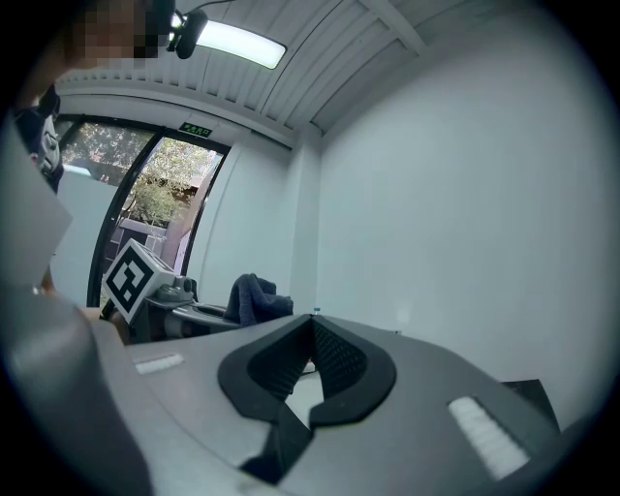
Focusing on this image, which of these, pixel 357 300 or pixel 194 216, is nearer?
pixel 357 300

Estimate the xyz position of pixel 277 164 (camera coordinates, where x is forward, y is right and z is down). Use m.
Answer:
(1.404, -0.358, -0.847)

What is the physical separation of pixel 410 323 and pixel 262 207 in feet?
4.067

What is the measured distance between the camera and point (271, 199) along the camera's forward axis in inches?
49.60

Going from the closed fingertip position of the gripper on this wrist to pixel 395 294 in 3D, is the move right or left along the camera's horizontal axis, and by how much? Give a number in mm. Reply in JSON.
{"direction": "right", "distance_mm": 334}

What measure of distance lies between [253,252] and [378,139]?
1156mm

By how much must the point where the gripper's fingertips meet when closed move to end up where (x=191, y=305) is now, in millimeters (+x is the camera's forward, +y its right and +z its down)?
(39, -144, 24)

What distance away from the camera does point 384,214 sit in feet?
2.096

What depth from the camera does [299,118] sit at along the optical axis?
1379mm

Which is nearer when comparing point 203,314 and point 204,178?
point 203,314

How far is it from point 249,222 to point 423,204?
1.122 m

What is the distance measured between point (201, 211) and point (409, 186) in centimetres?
154.9

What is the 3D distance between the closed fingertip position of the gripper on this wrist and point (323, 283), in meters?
0.794

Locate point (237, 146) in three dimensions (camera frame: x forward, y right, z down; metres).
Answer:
(1.210, -0.737, -0.980)

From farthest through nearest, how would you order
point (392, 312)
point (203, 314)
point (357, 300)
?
1. point (357, 300)
2. point (392, 312)
3. point (203, 314)

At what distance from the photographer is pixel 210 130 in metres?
1.090

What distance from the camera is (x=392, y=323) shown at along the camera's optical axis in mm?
483

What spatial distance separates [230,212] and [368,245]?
1012mm

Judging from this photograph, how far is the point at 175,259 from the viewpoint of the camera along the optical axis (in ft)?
4.252

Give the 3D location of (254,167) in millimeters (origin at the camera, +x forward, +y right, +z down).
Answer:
(1256, -550, -746)

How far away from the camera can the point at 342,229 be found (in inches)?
33.50

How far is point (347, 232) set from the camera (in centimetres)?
81.3

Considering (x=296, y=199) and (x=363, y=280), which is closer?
(x=363, y=280)

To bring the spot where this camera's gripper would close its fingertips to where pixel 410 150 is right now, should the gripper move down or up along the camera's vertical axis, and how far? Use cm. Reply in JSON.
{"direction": "up", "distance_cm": 51.3}

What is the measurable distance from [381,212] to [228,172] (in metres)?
1.247

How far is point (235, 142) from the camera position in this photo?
1.208 metres

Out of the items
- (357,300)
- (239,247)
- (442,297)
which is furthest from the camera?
(239,247)
